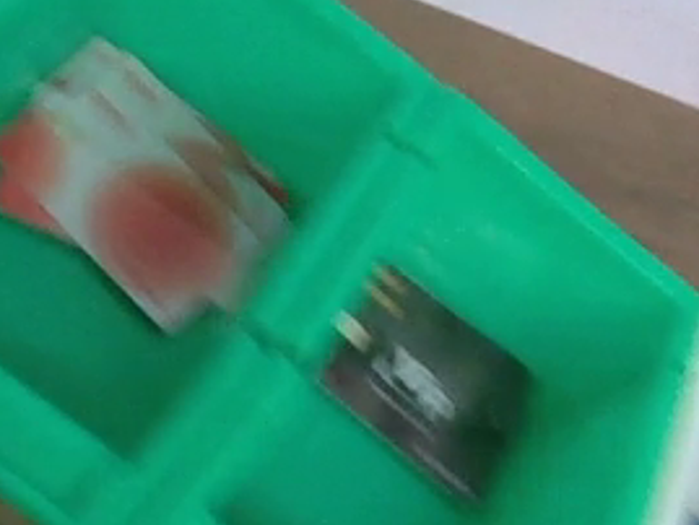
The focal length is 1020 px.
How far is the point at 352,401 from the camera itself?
0.358 meters

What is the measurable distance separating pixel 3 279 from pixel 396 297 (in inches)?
5.74

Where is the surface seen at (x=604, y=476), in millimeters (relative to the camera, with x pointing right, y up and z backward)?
(80, -68, -322)

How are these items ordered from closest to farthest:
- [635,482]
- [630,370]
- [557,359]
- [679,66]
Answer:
[635,482] < [630,370] < [557,359] < [679,66]

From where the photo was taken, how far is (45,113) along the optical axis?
0.359 metres

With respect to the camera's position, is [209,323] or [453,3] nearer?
[209,323]

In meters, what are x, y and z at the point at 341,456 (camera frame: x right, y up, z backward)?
(-0.003, -0.067, -0.352)

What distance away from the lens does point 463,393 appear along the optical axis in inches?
15.13

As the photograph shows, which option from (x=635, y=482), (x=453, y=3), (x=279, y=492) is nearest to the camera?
(x=635, y=482)

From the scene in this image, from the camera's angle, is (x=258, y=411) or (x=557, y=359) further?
(x=557, y=359)

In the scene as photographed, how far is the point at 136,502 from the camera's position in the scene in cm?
26.2

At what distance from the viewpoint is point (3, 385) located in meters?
0.258

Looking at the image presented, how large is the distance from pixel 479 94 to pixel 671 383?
187 mm

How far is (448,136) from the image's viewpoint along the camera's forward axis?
0.337 meters

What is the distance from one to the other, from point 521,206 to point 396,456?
9.8 centimetres

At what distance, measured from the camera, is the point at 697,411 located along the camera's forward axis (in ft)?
1.109

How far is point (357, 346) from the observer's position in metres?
0.372

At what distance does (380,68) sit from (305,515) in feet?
0.493

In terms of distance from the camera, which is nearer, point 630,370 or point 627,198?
point 630,370

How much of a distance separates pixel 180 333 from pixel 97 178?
6.4cm

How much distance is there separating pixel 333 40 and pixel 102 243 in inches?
4.09

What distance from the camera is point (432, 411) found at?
37.4 centimetres

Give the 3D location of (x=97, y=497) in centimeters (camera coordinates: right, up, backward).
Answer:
(-6.6, -6.2, -26.2)
